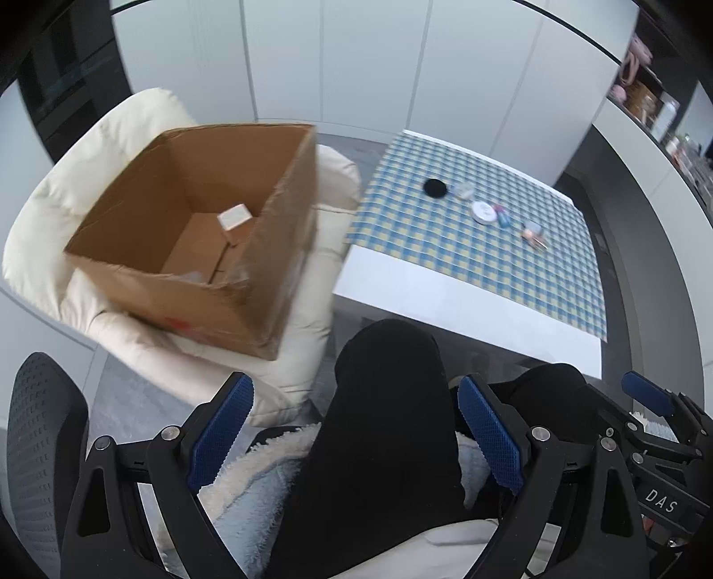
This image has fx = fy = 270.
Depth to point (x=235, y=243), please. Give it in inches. Point (x=235, y=243) sits about 18 in away.
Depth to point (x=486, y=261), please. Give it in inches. Point (x=486, y=261) sits about 18 in away.
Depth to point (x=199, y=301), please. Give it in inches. Point (x=199, y=301) sits about 9 in away.
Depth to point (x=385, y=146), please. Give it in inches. Point (x=385, y=146) sits about 52 in away.
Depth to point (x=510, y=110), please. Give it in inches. Point (x=510, y=110) sits about 36 in away.
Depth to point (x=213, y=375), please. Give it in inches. Point (x=213, y=375) sits about 11 in away.
